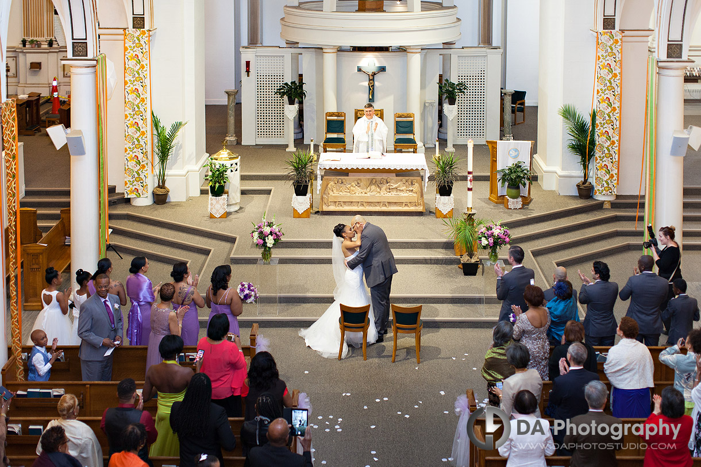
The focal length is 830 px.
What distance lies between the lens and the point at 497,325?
23.1 ft

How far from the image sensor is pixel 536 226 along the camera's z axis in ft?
43.6

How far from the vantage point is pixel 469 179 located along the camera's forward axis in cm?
1176

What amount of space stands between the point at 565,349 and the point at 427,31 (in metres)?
10.6

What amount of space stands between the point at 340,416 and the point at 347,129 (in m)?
10.4

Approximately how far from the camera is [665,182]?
35.2 ft

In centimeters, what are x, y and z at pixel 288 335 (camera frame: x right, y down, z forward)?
(-77, 126, 1029)

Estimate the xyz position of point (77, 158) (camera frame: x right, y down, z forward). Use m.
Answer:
(-3.42, -0.94, 10.38)

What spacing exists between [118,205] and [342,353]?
20.3 ft

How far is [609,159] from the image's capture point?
1405 cm

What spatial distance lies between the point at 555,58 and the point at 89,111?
26.9 ft

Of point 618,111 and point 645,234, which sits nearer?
point 645,234

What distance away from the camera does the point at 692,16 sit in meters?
10.5

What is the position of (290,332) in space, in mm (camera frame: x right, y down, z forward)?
(-751, 1243, 10367)

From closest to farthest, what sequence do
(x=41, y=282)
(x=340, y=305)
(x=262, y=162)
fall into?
(x=340, y=305)
(x=41, y=282)
(x=262, y=162)

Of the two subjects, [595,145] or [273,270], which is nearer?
[273,270]

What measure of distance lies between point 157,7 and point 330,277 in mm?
5786

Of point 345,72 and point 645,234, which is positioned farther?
point 345,72

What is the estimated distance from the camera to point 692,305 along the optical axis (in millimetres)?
8117

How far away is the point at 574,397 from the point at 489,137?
12540 mm

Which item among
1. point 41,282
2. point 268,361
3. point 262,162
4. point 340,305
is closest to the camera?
point 268,361

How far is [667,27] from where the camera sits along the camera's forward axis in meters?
10.5

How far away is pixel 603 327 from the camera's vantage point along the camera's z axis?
325 inches
